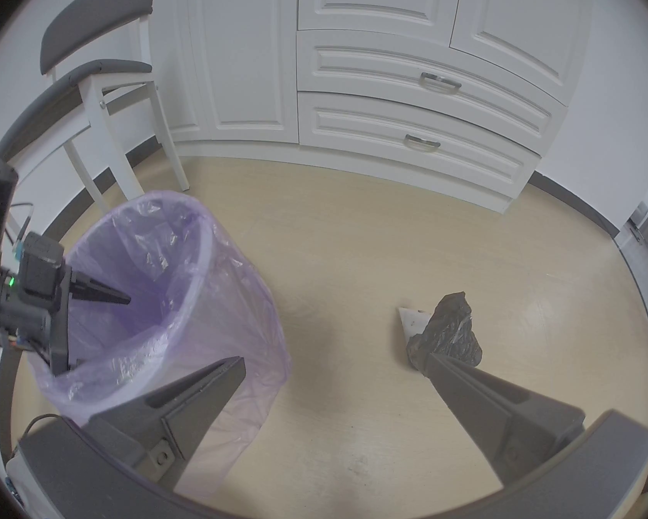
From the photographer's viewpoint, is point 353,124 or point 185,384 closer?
point 185,384

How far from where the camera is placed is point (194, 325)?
0.361ft

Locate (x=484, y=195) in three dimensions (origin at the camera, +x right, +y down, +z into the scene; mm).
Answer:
(564, -227, 562)

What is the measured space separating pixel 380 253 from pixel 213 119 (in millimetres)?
797

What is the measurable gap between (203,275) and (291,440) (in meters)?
0.281

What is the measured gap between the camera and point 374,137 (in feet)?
1.815

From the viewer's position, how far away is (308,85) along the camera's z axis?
18.67 inches

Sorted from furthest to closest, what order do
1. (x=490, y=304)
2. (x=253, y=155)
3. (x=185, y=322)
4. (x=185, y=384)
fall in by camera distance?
1. (x=253, y=155)
2. (x=490, y=304)
3. (x=185, y=322)
4. (x=185, y=384)

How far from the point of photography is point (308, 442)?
0.760 feet

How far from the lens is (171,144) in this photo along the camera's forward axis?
484 millimetres

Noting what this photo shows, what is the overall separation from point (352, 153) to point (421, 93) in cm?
28.7

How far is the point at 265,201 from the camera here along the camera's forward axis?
570mm

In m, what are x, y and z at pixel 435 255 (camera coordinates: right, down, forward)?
(0.278, -0.011, 0.455)

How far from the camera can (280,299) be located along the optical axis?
0.381 m

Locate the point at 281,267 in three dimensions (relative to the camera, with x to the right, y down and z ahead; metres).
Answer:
(-0.091, 0.017, 0.426)

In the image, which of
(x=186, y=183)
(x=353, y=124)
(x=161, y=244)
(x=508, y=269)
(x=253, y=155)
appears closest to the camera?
(x=161, y=244)

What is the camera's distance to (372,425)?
245mm

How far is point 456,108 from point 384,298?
21.45 inches

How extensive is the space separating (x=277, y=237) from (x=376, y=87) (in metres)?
0.490

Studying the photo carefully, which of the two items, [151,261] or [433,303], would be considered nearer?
[151,261]

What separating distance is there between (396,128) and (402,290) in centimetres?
47.1

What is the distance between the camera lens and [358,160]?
63.8 cm
